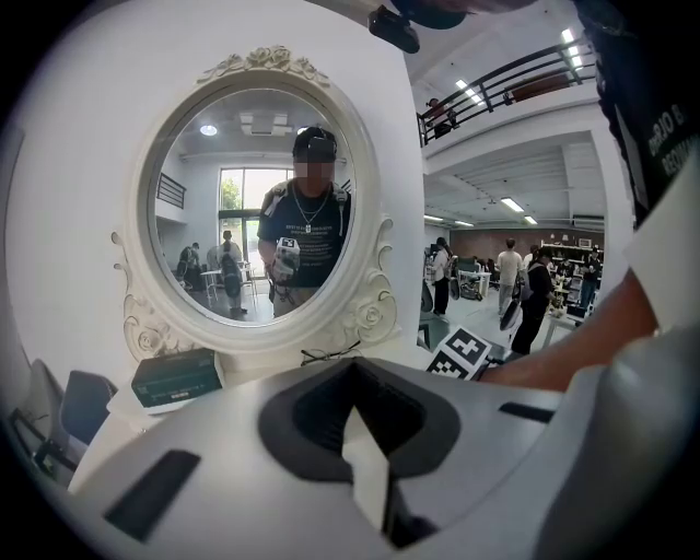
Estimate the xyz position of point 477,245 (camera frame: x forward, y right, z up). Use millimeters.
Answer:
(4411, 4016, 1079)

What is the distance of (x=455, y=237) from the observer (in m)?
4.800

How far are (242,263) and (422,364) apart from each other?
449 millimetres

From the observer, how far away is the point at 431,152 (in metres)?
2.081

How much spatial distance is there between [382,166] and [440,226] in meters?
4.890

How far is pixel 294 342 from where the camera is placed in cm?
32.4

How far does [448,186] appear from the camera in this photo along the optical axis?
9.153 feet

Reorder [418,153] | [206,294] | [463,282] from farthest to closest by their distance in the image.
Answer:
[463,282], [418,153], [206,294]

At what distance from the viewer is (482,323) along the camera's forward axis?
8.367 feet

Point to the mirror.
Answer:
[263,197]

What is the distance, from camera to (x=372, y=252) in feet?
1.182

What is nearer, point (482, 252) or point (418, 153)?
point (418, 153)

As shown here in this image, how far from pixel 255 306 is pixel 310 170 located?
31.9cm

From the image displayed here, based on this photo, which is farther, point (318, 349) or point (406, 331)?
point (406, 331)

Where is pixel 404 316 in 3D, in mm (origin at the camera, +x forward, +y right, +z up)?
(496, 168, -117)

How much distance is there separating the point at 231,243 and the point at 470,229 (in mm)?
6098

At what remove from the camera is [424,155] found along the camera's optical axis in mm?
2196

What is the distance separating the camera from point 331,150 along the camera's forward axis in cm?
31.2
